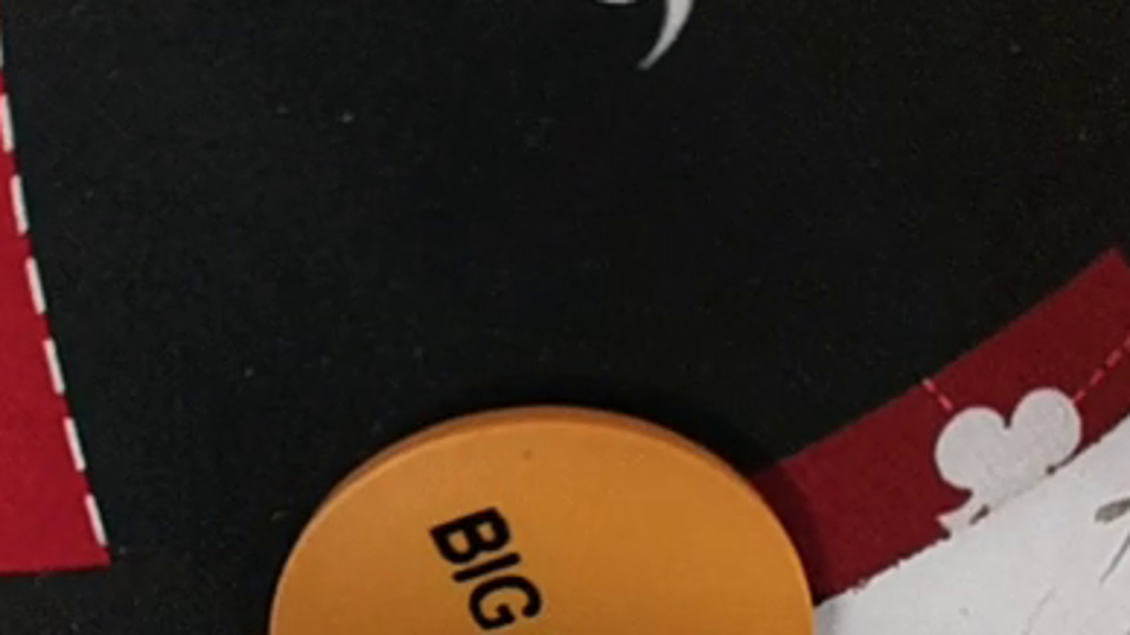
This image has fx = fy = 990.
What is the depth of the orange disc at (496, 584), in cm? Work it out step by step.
Actual span ≈ 4.5 cm
Opposite edges: (274, 609), (792, 551)
Apparent span = √((792 - 274)² + (609 - 551)²) = 521 px
Depth = focal length · actual span / apparent span = 990 · 4.5 / 521 = 8.6 cm
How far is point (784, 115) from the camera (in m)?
0.080
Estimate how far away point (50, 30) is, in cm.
7.9
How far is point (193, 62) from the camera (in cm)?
7.9
